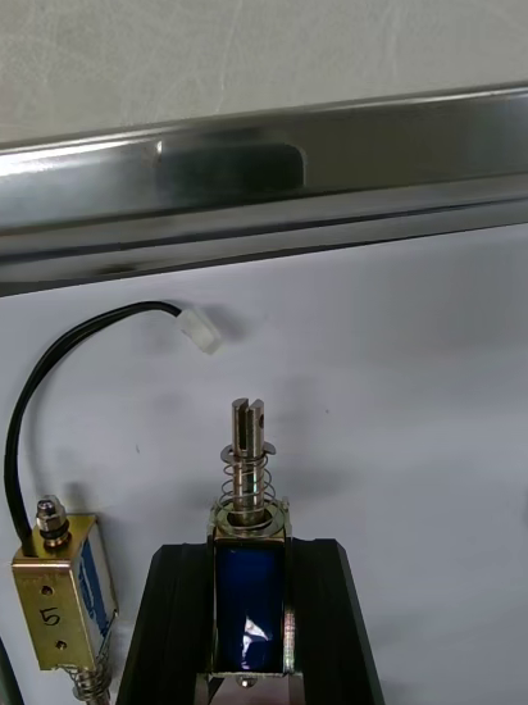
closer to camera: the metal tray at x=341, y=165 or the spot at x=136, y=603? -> The metal tray at x=341, y=165 is nearer.
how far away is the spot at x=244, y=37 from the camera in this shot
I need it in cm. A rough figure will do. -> The depth is 9 cm.
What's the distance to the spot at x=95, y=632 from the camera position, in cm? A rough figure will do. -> Maybe 11 cm.
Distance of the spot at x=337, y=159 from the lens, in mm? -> It's roughly 69 mm from the lens.
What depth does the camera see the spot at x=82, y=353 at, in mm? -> 105 mm from the camera.
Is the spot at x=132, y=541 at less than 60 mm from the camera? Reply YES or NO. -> NO
